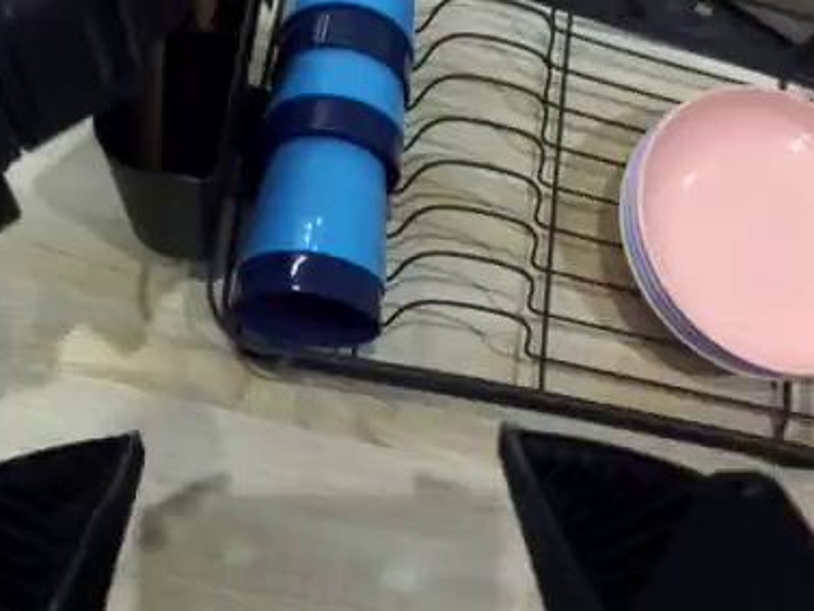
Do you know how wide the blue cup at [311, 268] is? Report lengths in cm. Maybe 6.4 centimetres.
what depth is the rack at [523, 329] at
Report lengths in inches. I'd estimate 18.5 inches.
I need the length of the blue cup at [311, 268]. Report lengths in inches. Best guess, 4.1 inches.
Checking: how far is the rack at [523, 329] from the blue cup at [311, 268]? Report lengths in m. Roughly 0.172 metres in a straight line.
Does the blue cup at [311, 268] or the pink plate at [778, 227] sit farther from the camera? The pink plate is the more distant one.
